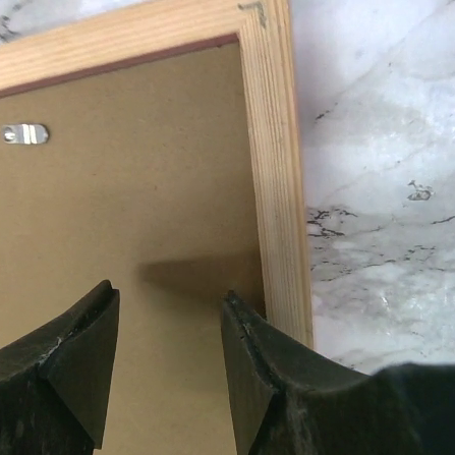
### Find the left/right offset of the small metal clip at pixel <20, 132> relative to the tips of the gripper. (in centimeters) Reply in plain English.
From here, 6.4 centimeters to the left.

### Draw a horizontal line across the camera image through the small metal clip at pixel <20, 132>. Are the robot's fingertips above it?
No.

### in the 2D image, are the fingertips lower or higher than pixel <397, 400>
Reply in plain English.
In the 2D image, the fingertips appear higher than pixel <397, 400>.

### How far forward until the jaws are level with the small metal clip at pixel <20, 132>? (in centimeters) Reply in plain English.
Approx. 6.6 centimeters.

